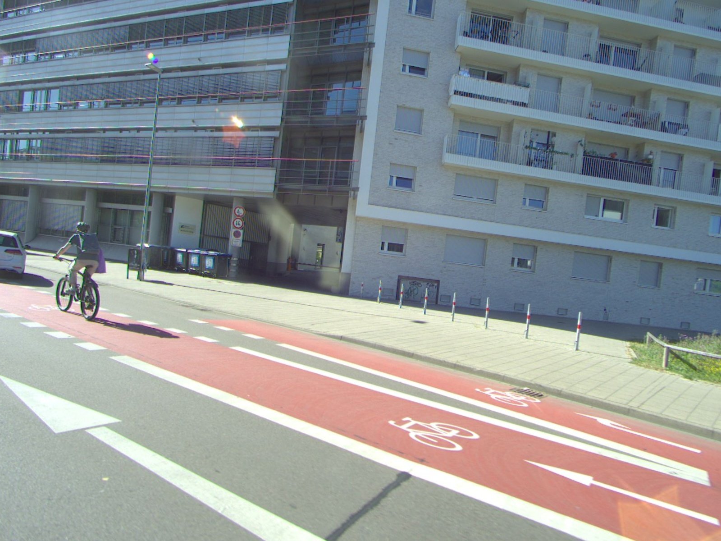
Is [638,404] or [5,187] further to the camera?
[5,187]

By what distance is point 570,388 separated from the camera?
23.6 feet

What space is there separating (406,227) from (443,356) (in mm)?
14213

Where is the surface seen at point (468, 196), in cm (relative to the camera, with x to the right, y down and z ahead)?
(556, -364, 2261)

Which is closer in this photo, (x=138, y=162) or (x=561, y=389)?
(x=561, y=389)

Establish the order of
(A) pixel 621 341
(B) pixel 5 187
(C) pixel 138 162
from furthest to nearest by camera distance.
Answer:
(B) pixel 5 187
(C) pixel 138 162
(A) pixel 621 341

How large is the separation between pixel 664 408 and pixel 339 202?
18.5 m

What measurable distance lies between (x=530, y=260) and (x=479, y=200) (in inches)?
176

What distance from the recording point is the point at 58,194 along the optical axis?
32.2 meters

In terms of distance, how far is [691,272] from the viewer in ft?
78.8

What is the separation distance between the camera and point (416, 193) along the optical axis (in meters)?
22.2

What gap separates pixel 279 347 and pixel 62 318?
4.32 meters

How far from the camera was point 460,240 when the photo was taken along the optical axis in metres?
23.1

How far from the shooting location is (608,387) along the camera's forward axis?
24.3ft

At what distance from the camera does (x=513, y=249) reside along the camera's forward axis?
919 inches

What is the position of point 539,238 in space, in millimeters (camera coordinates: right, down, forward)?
(9295, -1585, 22662)

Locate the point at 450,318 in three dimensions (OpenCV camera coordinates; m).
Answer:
(3.33, 1.70, 16.17)

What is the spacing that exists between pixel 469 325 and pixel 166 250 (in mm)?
18844

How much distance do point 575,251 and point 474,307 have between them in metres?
6.34

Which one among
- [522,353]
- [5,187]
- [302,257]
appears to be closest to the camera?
[522,353]

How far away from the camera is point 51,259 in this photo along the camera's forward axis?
82.9 feet

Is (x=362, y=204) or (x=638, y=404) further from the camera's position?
(x=362, y=204)

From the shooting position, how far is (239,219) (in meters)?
24.4
